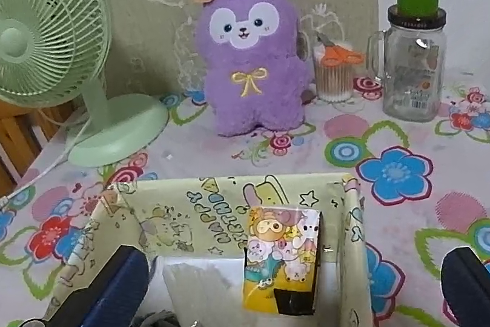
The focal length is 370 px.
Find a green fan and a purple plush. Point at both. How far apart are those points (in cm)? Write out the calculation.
Green fan: pixel (32, 19), depth ≈ 30.4 cm
Purple plush: pixel (258, 77), depth ≈ 45.3 cm
Gap across the image ≈ 23.5 cm
Depth gap = 45.3 - 30.4 = 14.9 cm
Distance = √(gap across the image² + depth gap²) = √(23.5² + 14.9²) = 27.8 cm
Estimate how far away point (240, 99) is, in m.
0.458
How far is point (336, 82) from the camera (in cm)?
51.2
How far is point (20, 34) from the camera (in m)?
0.305
